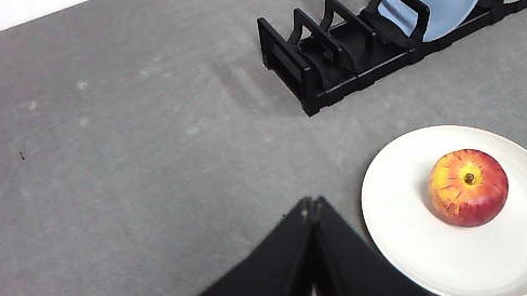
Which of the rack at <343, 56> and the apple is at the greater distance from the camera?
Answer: That would be the rack.
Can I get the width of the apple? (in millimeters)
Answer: Best guess: 73 millimetres.
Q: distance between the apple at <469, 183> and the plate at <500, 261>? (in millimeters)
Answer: ~77 millimetres
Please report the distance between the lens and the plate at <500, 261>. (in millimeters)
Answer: That's 461 millimetres.
